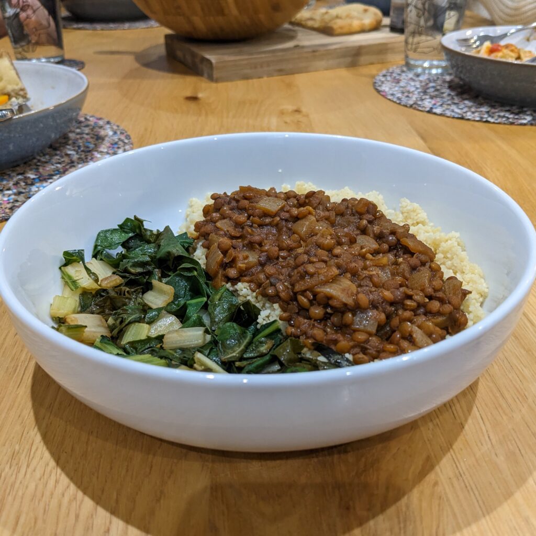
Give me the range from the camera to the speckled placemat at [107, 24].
67.2 inches

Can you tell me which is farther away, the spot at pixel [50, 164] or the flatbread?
the flatbread

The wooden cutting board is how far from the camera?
49.5 inches

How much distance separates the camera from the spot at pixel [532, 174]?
36.3 inches

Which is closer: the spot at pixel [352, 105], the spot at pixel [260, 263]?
the spot at pixel [260, 263]

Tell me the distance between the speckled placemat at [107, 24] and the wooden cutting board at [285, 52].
23.9 inches

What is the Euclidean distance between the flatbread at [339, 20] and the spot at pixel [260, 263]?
29.6 inches

